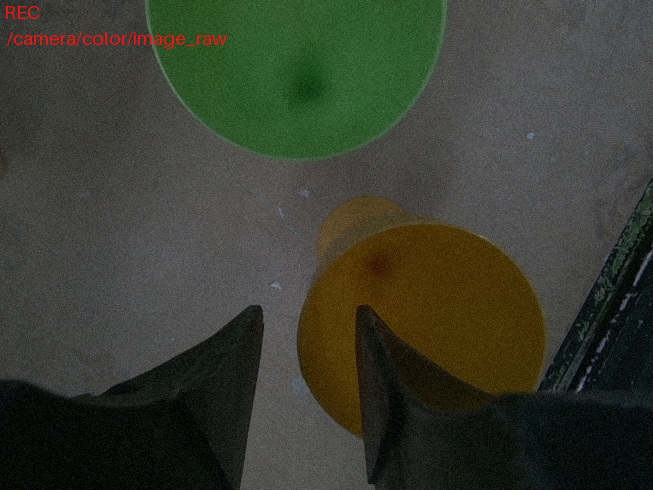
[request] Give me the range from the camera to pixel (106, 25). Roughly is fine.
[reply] Around 26 centimetres
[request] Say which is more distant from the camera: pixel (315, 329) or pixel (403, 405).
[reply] Pixel (315, 329)
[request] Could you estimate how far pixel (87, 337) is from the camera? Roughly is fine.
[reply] Around 30 centimetres
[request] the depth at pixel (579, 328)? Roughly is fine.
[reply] Around 31 centimetres
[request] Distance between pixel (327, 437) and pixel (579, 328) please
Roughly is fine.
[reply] Around 22 centimetres
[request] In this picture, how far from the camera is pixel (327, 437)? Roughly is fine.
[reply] Around 32 centimetres
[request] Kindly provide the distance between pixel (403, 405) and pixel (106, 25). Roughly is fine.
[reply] Around 31 centimetres
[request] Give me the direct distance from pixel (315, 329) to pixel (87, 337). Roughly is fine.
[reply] Around 25 centimetres
